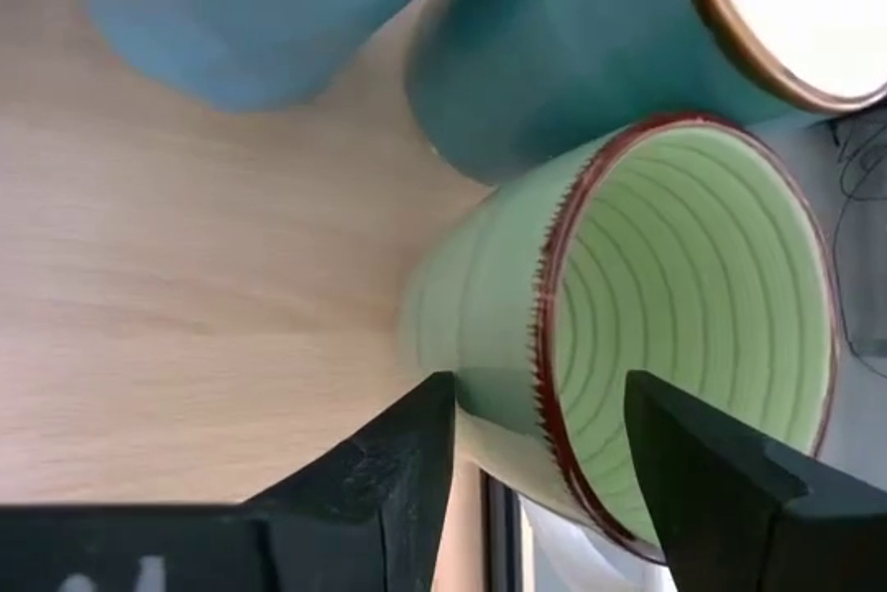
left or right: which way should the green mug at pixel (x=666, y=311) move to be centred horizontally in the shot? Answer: Left
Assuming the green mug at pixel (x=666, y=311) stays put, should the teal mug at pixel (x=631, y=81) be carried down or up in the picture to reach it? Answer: Down
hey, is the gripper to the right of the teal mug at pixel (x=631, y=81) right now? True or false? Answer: False
